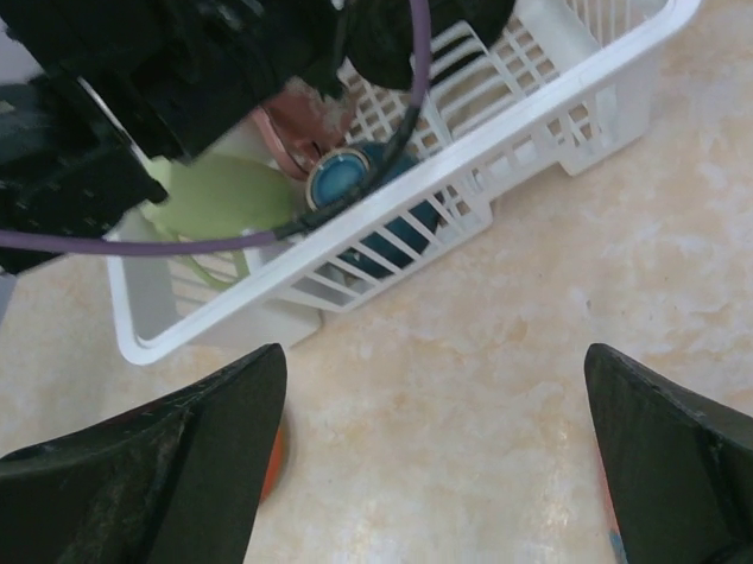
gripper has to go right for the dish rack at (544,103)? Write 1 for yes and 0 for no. 1
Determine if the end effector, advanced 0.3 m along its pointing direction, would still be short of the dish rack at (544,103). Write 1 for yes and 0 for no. 0
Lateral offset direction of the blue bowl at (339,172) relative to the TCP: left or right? left
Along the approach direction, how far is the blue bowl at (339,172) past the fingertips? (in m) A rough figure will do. roughly 0.25 m
